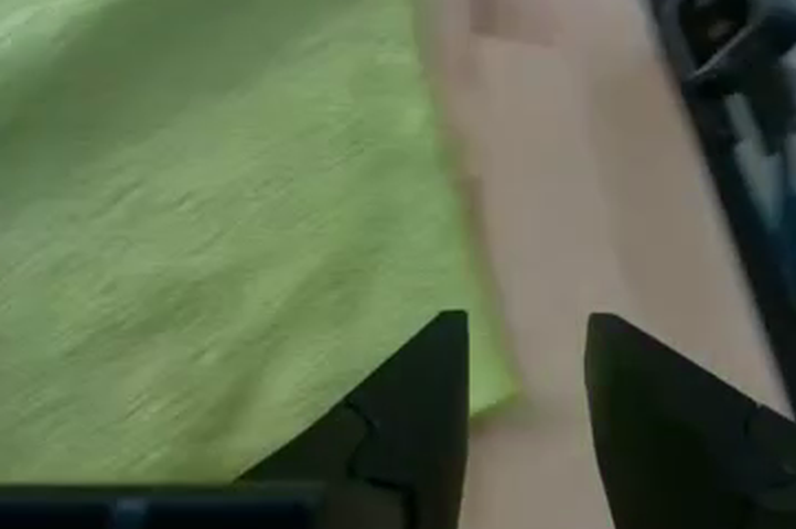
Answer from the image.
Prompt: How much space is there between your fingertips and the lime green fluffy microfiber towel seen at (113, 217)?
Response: ~0.139 meters

